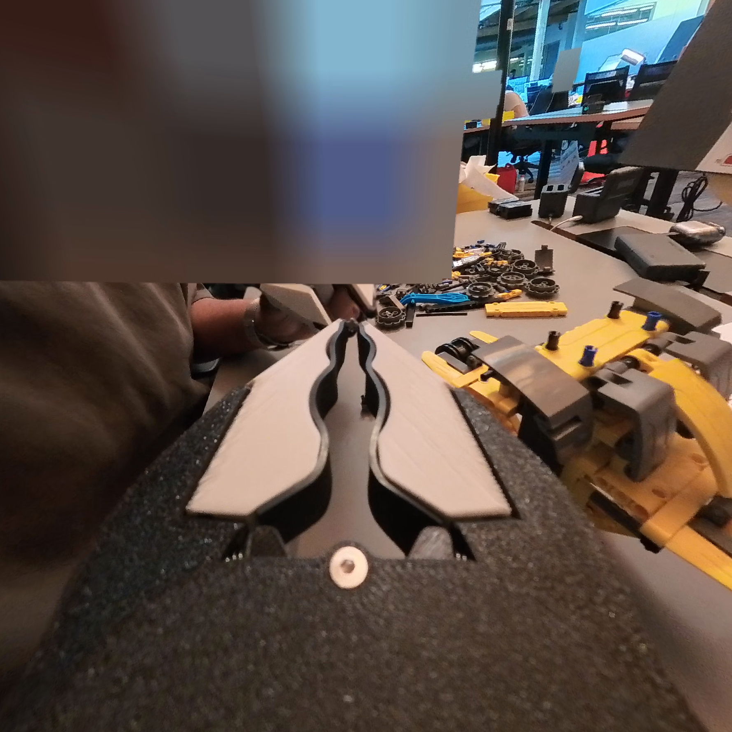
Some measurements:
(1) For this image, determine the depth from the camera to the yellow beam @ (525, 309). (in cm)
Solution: 40.3 cm
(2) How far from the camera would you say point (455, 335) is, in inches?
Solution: 15.6 in
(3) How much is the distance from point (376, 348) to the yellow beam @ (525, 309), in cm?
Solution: 35.1 cm
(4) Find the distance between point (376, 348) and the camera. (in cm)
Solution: 11.4 cm
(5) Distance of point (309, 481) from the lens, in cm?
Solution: 7.0 cm
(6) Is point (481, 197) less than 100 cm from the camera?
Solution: yes
